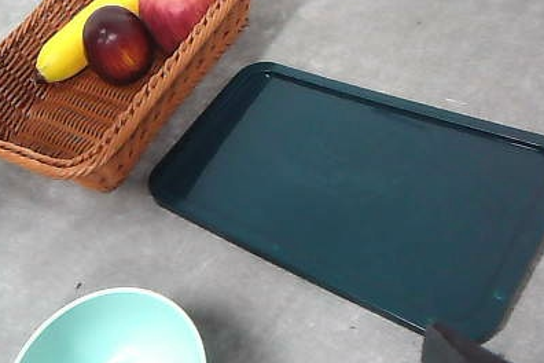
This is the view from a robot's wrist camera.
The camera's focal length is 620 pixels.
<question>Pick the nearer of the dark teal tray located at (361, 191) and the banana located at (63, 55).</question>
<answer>The dark teal tray sits closer.</answer>
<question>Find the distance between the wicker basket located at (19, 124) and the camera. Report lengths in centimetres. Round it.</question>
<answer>57 centimetres from the camera.</answer>
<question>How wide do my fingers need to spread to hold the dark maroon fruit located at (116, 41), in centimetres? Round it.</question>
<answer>Maybe 7 centimetres.</answer>
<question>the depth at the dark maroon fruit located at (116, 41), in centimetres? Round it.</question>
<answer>52 centimetres or so.</answer>
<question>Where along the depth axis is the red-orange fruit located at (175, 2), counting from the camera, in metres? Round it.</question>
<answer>That's 0.52 metres.</answer>
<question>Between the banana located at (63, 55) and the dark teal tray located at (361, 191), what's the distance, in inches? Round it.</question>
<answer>Roughly 12 inches in a straight line.</answer>
